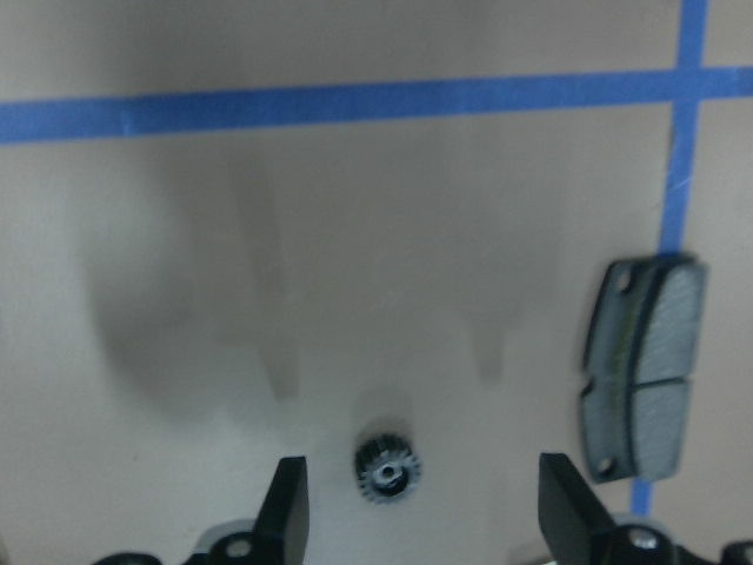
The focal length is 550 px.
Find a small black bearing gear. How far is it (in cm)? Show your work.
Pixel: (388, 467)
Opposite edges: (358, 482), (415, 454)
Size in pixels = sqrt((415 - 358)**2 + (482 - 454)**2) = 64 px
Actual size ~ 2.3 cm
Distance from the camera = focal length * actual size / size in pixels = 550 * 2.3 / 64 = 19.8 cm
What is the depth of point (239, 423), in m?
0.184
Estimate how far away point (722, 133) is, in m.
0.191
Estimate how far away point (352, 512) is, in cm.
20.9
